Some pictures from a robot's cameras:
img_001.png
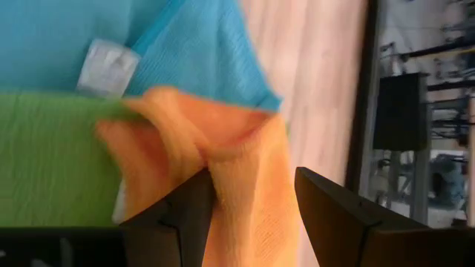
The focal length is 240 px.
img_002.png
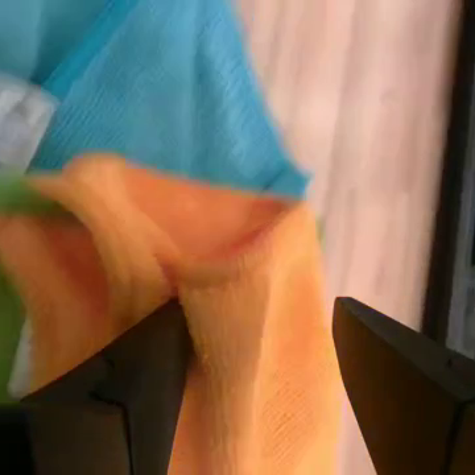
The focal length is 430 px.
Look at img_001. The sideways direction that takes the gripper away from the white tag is right.
